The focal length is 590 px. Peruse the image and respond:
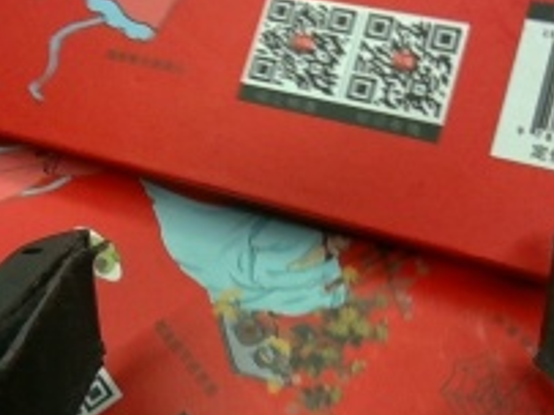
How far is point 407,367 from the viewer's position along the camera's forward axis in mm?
96

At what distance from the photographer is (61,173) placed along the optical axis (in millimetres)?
140

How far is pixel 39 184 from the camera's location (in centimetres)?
13.8

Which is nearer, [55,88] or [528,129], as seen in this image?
[528,129]

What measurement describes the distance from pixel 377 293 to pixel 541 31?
0.205 ft

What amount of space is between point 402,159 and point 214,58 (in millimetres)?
48

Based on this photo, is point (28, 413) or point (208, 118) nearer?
point (28, 413)

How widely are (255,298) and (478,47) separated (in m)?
0.068

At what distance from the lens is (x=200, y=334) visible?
0.101m

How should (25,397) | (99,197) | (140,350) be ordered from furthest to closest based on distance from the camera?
(99,197) → (140,350) → (25,397)

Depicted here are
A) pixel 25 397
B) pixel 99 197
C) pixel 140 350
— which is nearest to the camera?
pixel 25 397

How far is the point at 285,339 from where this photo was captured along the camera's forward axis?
99mm

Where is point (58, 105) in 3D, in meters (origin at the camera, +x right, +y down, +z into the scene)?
(-0.051, -0.024, 0.139)

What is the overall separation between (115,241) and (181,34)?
0.051 meters

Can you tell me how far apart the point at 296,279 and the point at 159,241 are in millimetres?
29

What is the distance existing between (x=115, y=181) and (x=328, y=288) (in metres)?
0.057

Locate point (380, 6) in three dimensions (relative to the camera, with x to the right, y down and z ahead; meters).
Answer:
(0.022, -0.043, 0.128)

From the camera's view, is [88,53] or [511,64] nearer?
[511,64]

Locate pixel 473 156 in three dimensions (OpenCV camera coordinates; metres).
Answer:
(0.038, -0.010, 0.115)

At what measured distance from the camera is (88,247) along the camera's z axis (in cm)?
8.9

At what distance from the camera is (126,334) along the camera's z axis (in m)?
0.105

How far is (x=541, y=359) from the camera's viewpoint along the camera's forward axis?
0.089 metres

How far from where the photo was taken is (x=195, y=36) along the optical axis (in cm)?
13.6
